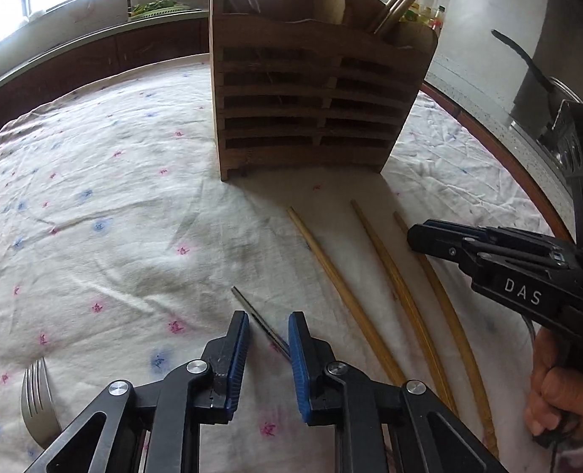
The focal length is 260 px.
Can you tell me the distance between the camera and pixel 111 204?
0.151m

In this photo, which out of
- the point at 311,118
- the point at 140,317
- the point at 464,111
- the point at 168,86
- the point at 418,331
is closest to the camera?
the point at 140,317

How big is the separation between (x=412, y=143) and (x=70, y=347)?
14.17 inches

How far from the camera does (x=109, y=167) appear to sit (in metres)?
0.172

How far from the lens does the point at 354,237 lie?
0.553 ft

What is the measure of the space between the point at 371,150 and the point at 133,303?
0.662ft

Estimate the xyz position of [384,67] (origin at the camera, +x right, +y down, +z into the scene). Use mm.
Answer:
(63, -111, 138)

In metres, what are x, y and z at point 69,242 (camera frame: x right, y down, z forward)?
(-0.146, 0.001, 0.127)

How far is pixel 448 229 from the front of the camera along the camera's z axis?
15.6cm

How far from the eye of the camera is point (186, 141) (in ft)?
0.664

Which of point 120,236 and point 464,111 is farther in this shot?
point 464,111

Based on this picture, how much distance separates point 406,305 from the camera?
0.143 m

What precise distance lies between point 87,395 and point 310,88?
0.696ft

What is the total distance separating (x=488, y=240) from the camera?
0.140 metres

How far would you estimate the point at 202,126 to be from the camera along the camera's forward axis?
22.1 cm

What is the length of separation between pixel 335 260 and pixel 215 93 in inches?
4.77

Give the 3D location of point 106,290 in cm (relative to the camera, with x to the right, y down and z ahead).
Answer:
(-10.2, 2.9, 11.6)

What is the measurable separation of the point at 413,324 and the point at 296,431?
0.292 feet

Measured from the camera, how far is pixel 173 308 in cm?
11.9

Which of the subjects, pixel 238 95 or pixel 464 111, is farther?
pixel 464 111

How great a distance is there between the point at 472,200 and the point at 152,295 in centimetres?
30.4

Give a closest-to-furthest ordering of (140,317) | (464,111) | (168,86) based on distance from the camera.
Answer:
(140,317) → (168,86) → (464,111)

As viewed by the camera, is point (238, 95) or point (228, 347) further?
point (238, 95)
